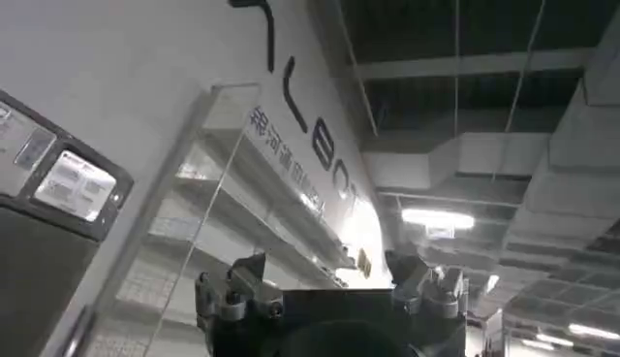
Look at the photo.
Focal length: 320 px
[request] I'd like the distance from the camera to the ceiling @ [505, 146]. No need to be exact.
[reply] about 4.9 meters
[request] How far is the spot at [111, 162] from me, looking through this camera? No need to be exact.
[reply] about 0.6 meters
[request] Give me the depth of the spot at [109, 50]. No need to be exact.
[reply] about 1.4 meters
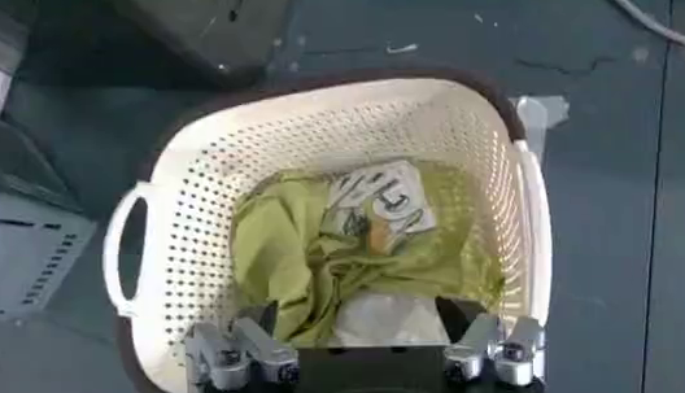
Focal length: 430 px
[request] I'd like the distance from the camera to the basket @ [314, 109]. No need to be exact.
[reply] about 0.4 meters
[request] How far is the spot at [677, 68] from me, looking through this camera? No need to be exact.
[reply] about 0.4 meters
[request] Give me the depth of the spot at [576, 161]. No need to be exact.
[reply] about 0.5 meters
